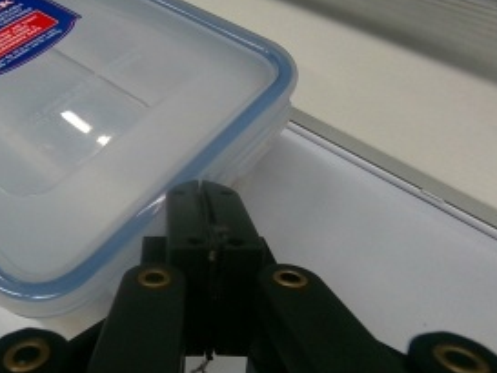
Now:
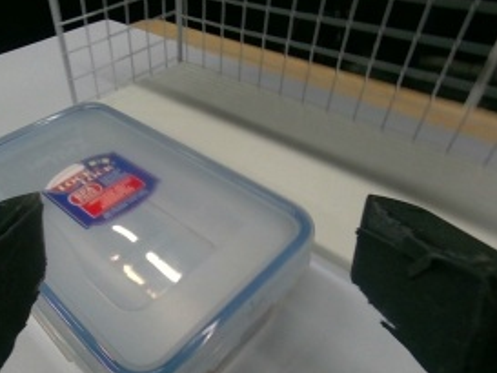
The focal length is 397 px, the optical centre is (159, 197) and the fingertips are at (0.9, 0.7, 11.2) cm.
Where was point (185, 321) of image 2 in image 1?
[109, 206]
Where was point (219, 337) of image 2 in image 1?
[161, 225]
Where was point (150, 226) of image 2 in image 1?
[62, 77]
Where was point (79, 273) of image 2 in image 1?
out of view
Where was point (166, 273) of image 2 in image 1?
[85, 138]
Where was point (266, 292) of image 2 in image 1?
[229, 160]
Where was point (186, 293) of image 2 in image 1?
[112, 166]
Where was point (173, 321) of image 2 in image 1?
[91, 207]
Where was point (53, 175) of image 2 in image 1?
out of view
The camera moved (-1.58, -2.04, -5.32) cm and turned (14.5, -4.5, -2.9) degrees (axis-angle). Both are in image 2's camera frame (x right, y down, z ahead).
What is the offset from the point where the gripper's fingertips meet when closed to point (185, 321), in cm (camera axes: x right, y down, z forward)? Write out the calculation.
Match in image 1: (109, 206)
Lens distortion: small
With the camera's turn undone = (109, 206) rotated by (-14.5, 4.5, 2.9) degrees = (136, 307)
Shift in x = 136 − 185 = -49 px
Pixels from centre = 136 − 159 = -23 px
Depth = (focal length × move right − pixels from centre × move ahead) ÷ shift = (397 × (-1.58) − (-23) × (-5.32)) ÷ (-49) = (-627.26 − 122.36) ÷ (-49) = -749.62 ÷ (-49) = 15.3 cm
Right of the camera = (x − centre x) × depth ÷ focal length = (185 − 159) × 15.3 ÷ 397 = 1.0 cm
Down from the camera = (y − centre y) × depth ÷ focal length = (321 − 197) × 15.3 ÷ 397 = 4.8 cm
From the fingertips = (right, down, depth) − fingertips = (1.0, 4.8, 15.3) − (0.9, 0.7, 11.2) = (0.1, 4.1, 4.1) cm
Would closing now pinch that exact spot? no
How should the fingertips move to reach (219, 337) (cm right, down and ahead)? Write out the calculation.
Match in image 1: (161, 225)
Lens distortion: small
With the camera's turn undone = (161, 225) rotated by (-14.5, 4.5, 2.9) degrees = (189, 331)
Shift in x = 189 − 219 = -30 px
Pixels from centre = 189 − 159 = 30 px
Depth = (focal length × move right − pixels from centre × move ahead) ÷ shift = (397 × (-1.58) − 30 × (-5.32)) ÷ (-30) = (-627.26 − (-159.6)) ÷ (-30) = -467.66 ÷ (-30) = 15.6 cm
Right of the camera = (x − centre x) × depth ÷ focal length = (219 − 159) × 15.6 ÷ 397 = 2.4 cm
Down from the camera = (y − centre y) × depth ÷ focal length = (337 − 197) × 15.6 ÷ 397 = 5.5 cm
From the fingertips = (right, down, depth) − fingertips = (2.4, 5.5, 15.6) − (0.9, 0.7, 11.2) = (1.5, 4.8, 4.4) cm
Would closing now pinch that exact spot? no
